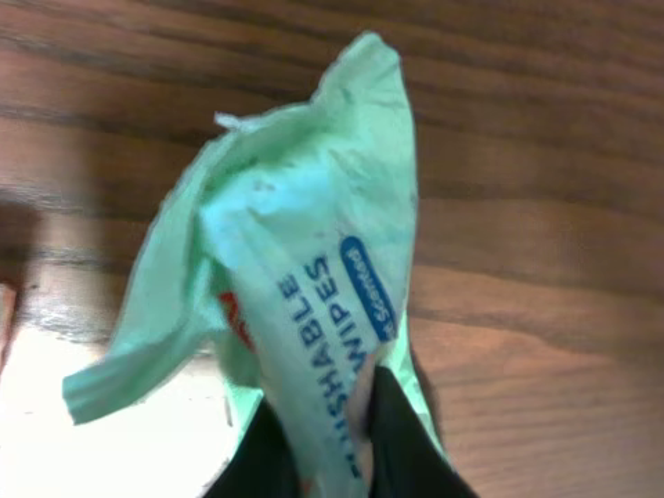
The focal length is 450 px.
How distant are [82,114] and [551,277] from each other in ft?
0.416

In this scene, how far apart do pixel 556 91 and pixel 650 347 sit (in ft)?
0.313

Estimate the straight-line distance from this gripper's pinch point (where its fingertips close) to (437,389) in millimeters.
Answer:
47

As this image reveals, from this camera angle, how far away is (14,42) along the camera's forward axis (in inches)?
3.17

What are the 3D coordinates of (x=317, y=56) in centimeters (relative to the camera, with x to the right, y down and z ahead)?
(-0.3, -4.2, 9.7)

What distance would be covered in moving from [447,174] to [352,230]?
4.6 centimetres

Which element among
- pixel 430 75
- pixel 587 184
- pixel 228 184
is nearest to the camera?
pixel 228 184

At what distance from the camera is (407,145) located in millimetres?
89

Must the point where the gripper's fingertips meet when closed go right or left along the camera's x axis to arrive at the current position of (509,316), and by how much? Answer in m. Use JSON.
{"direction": "right", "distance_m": 0.054}

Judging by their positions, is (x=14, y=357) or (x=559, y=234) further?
(x=559, y=234)

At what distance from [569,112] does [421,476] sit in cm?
10.7

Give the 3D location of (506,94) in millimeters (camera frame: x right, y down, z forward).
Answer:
(44, -39, 114)

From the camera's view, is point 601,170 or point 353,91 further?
point 601,170

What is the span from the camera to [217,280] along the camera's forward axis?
79 millimetres

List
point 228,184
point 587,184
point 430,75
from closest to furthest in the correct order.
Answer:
point 228,184
point 430,75
point 587,184

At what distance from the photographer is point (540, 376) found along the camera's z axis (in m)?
0.140

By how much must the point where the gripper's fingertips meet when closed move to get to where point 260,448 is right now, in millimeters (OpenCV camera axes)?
(-8, -7, -33)

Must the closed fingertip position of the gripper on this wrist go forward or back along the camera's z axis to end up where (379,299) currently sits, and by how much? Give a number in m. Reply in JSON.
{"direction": "back", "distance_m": 0.018}

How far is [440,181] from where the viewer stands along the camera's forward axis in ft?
0.373

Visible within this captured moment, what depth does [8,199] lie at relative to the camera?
8.6 centimetres

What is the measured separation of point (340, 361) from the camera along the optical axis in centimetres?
7.3

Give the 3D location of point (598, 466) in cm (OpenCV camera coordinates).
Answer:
(9.4, 7.7, 15.9)

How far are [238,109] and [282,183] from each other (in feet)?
0.088

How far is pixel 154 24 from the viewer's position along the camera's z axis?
0.087m

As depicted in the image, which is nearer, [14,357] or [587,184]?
[14,357]

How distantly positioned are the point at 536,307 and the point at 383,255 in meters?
0.075

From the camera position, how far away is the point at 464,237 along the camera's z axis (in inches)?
4.71
